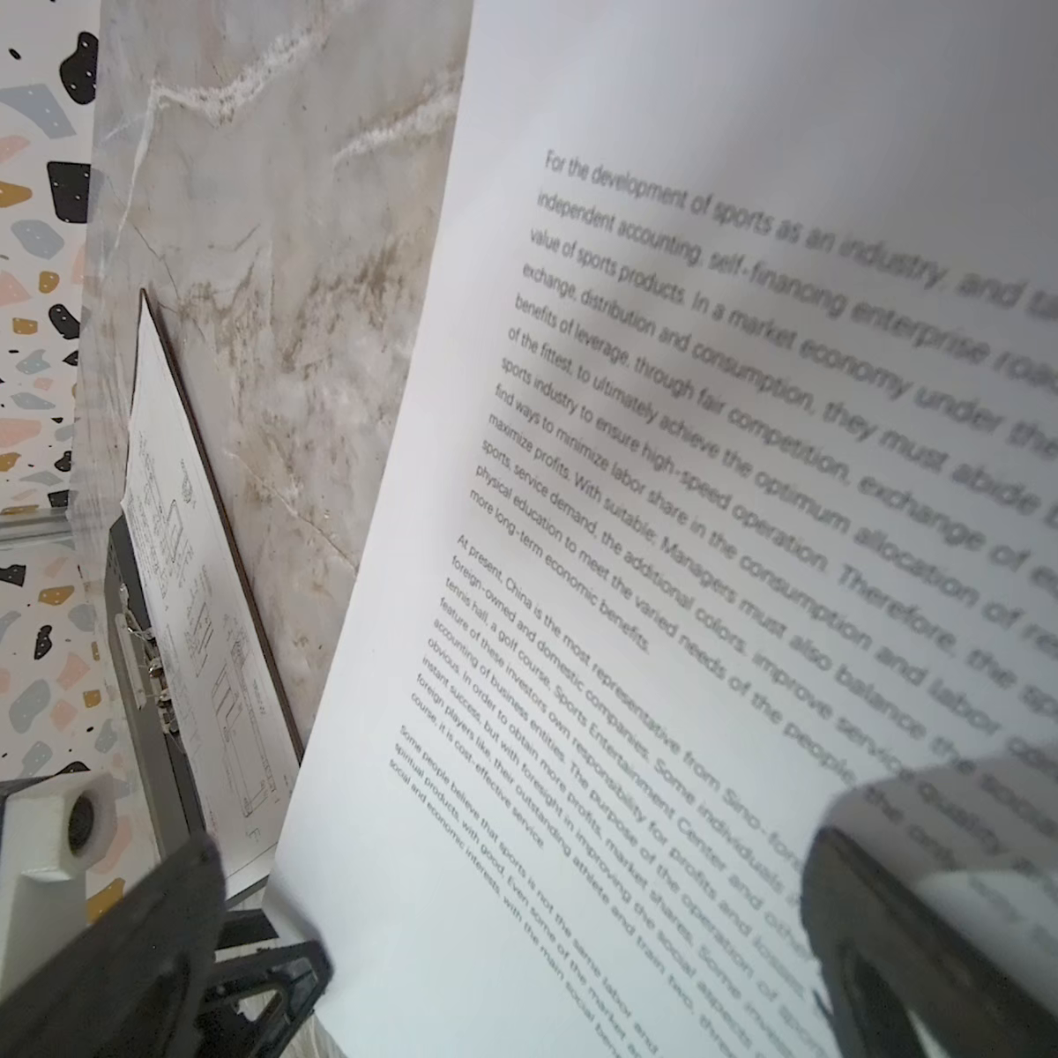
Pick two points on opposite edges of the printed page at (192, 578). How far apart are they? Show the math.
True size ≈ 29.3 cm
Edges: (135, 381), (273, 860)
Size in the image = √((273 − 135)² + (860 − 381)²) = 498 px
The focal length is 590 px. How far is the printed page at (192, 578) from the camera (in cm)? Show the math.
Depth = focal length × true size ÷ size in the image = 590 × 29.3 ÷ 498 = 34.7 cm
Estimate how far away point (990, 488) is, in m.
0.073
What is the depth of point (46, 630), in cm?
80.0
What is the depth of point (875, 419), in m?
0.082
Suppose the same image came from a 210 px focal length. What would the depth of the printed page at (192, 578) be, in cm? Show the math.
Depth = focal length × true size ÷ size in the image = 210 × 29.3 ÷ 498 = 12.4 cm
